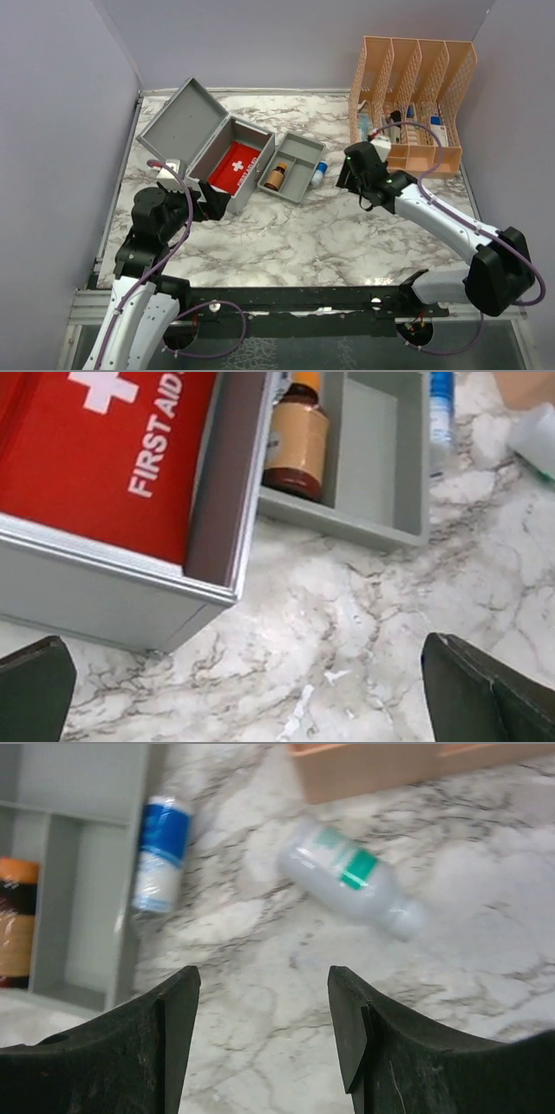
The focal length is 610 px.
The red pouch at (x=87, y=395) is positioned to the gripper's left.
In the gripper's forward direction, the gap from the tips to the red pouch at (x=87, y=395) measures 20.7 centimeters.
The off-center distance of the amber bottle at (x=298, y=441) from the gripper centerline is 2.3 centimeters to the right.
